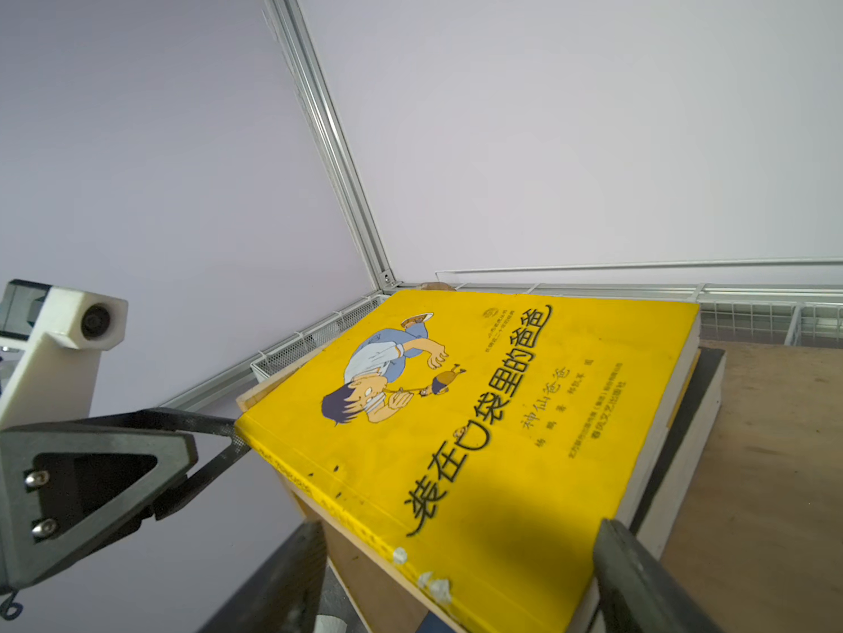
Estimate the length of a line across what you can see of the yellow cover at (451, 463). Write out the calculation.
Actual span ~ 14.0 cm
Edge pixels: (379, 555), (581, 299)
Span in pixels = sqrt((581 - 379)**2 + (555 - 299)**2) = 326 px
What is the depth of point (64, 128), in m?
0.486
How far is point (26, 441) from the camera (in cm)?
17.3
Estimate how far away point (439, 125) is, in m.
0.518
